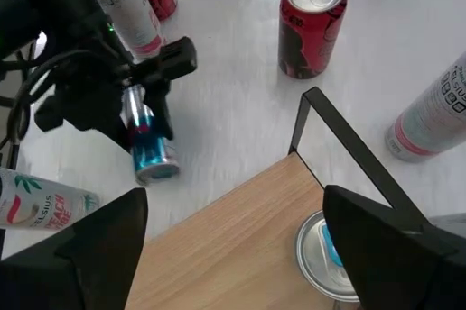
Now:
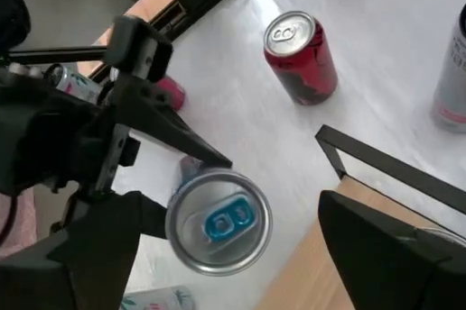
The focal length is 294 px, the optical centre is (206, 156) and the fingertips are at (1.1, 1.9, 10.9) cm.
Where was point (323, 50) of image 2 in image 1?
[337, 25]
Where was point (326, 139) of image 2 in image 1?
[312, 100]
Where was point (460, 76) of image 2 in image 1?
[437, 103]
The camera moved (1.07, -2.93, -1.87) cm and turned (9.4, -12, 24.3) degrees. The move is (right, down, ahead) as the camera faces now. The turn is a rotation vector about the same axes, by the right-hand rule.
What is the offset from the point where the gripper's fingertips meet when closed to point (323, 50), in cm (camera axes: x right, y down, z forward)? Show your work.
In image 1: (337, 25)
Lens distortion: small
Corrected for the turn = (337, 25) rotated by (-9.4, 12, -24.3) degrees = (343, 13)
Disparity in y = 13 - 50 = -37 px
Pixels from centre = 13 - 156 = -143 px
Depth = (focal length * move down - pixels from centre * move ahead) / disparity = (294 * (-2.93) - (-143) * (-1.87)) / (-37) = (-861.42 - 267.41) / (-37) = -1128.83 / (-37) = 30.5 cm
Right of the camera ≈ 12.3 cm
Down from the camera ≈ -11.2 cm
From the fingertips = (right, down, depth) - fingertips = (12.3, -11.2, 30.5) - (1.1, 1.9, 10.9) = (11.2, -13.1, 19.6) cm
Would closing now pinch that exact spot? no
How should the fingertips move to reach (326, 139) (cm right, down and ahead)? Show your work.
In image 1: (312, 100)
Lens distortion: small
Corrected for the turn = (312, 100) rotated by (-9.4, 12, -24.3) degrees = (356, 91)
Disparity in y = 91 - 139 = -48 px
Pixels from centre = 91 - 156 = -65 px
Depth = (focal length * move down - pixels from centre * move ahead) / disparity = (294 * (-2.93) - (-65) * (-1.87)) / (-48) = (-861.42 - 121.55) / (-48) = -982.97 / (-48) = 20.5 cm
Right of the camera = (x - centre x) * depth / focal length = (326 - 206) * 20.5 / 294 = 8.4 cm
Down from the camera = (y - centre y) * depth / focal length = (139 - 156) * 20.5 / 294 = -1.2 cm
From the fingertips = (right, down, depth) - fingertips = (8.4, -1.2, 20.5) - (1.1, 1.9, 10.9) = (7.3, -3.1, 9.6) cm
Would closing now pinch that exact spot? no
